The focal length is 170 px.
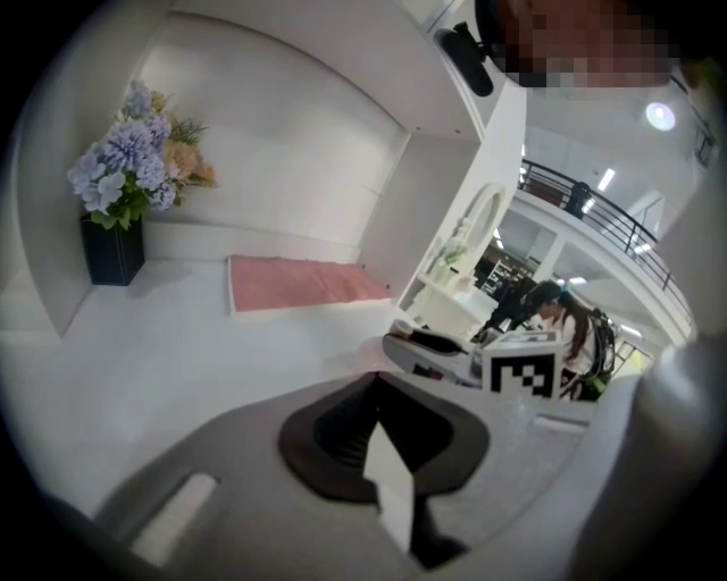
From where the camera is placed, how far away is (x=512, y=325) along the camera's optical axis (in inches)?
65.44

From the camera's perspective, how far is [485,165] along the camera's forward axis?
0.779 metres

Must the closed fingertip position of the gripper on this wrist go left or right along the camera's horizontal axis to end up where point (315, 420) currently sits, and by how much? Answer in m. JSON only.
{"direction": "left", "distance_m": 0.028}

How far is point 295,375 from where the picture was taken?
0.202m

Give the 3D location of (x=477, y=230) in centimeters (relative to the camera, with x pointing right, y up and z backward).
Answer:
(94.5, 50.2, -130.5)

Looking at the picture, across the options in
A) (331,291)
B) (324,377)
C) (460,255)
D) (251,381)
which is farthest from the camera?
(460,255)

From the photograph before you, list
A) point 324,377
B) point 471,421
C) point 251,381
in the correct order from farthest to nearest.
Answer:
point 324,377 → point 251,381 → point 471,421

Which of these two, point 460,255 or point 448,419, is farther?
point 460,255

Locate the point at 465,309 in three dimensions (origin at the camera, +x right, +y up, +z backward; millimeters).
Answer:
(501, -109, -821)

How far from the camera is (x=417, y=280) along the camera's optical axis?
1.046m

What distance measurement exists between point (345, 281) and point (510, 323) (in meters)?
2.174

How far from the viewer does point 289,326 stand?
0.875 feet

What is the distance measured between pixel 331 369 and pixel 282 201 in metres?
0.381

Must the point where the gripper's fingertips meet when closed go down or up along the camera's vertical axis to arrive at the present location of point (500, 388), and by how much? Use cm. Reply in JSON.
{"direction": "down", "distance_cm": 2.6}

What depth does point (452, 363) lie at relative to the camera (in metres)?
0.154

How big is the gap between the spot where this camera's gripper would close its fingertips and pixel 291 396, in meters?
0.060

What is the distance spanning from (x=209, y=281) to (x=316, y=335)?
0.761ft

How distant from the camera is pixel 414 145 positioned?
1.386 feet

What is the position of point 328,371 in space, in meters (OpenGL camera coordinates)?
(-0.058, -0.120, -0.229)

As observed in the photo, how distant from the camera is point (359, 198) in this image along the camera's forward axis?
19.09 inches

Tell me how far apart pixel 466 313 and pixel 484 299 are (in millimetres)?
621

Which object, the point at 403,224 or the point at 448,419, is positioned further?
the point at 403,224

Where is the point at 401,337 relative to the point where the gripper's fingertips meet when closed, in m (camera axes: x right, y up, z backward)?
(0.033, -0.008, -0.097)

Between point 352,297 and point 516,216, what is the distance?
448.2 cm

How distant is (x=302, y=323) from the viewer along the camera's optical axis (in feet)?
0.934

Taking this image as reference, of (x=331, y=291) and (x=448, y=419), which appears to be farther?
(x=331, y=291)

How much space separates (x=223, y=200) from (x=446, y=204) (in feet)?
1.679
